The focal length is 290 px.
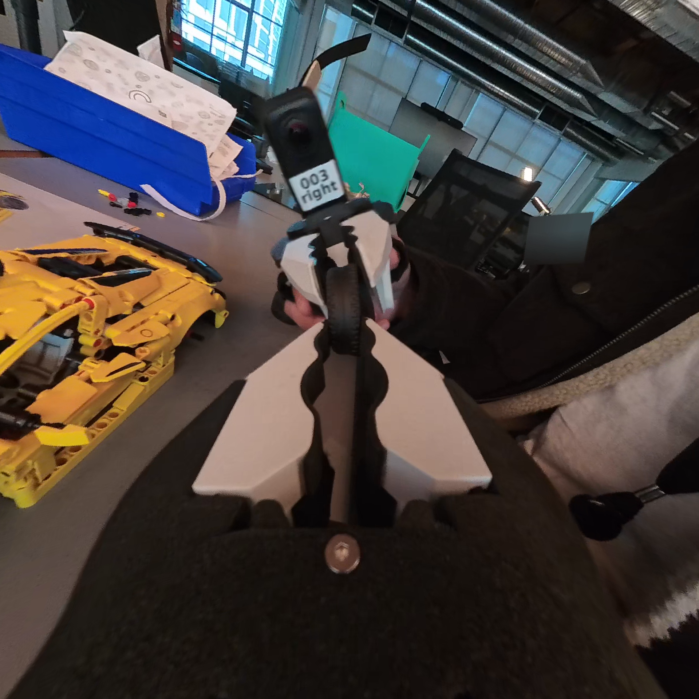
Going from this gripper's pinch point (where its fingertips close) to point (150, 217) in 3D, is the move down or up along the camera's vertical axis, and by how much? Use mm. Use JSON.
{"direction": "up", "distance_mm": 162}

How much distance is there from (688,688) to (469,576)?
0.233m

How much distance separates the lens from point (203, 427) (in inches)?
3.04

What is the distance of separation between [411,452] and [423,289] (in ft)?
0.848

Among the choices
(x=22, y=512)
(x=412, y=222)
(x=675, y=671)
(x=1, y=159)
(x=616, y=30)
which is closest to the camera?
(x=22, y=512)

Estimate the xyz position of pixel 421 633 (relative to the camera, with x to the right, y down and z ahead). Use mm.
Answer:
(10, 40, 41)

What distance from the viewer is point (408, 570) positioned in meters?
0.048

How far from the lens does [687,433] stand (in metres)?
0.217

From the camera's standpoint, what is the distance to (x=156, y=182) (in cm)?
42.9

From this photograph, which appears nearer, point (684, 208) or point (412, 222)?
point (684, 208)

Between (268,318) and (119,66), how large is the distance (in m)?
0.504

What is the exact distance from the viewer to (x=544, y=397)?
1.013 ft

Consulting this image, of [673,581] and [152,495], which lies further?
[673,581]

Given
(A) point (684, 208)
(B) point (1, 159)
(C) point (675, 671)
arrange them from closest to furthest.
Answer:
(C) point (675, 671)
(A) point (684, 208)
(B) point (1, 159)

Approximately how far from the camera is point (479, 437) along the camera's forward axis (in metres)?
0.075

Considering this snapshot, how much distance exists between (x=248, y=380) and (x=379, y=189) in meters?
1.367

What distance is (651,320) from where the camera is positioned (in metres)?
0.243

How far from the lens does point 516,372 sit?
31.5 centimetres

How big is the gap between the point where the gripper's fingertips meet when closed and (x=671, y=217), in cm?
30.6

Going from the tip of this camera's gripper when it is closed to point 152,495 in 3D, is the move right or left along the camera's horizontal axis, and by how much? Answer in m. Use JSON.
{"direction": "left", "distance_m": 0.042}

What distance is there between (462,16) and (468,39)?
0.943 ft

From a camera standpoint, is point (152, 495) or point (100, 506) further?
point (100, 506)

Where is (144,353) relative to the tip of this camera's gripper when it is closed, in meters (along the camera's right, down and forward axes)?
(-0.120, 0.017, 0.020)

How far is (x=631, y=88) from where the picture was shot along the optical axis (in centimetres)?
392.6

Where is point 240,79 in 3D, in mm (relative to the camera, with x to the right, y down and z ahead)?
(-1842, -4569, 4970)

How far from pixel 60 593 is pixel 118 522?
0.367ft

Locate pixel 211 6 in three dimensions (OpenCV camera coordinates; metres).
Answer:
(-2.190, -5.452, 4.660)
